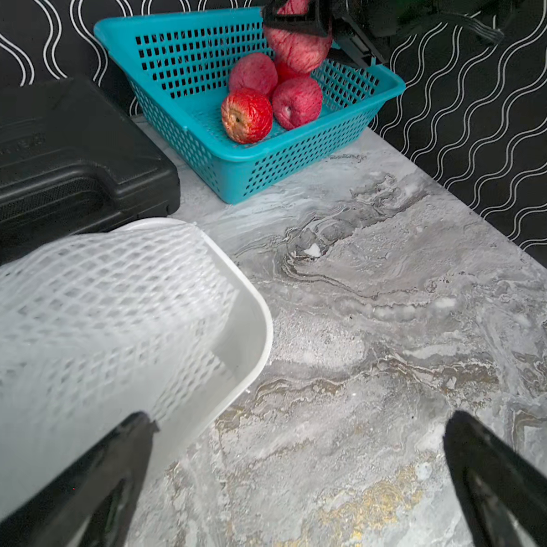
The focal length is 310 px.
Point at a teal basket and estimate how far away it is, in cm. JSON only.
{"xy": [176, 54], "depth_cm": 42.9}
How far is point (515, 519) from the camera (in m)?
0.076
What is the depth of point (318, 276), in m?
0.363
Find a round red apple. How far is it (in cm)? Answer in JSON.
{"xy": [246, 109], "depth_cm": 41.0}
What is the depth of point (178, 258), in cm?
25.0
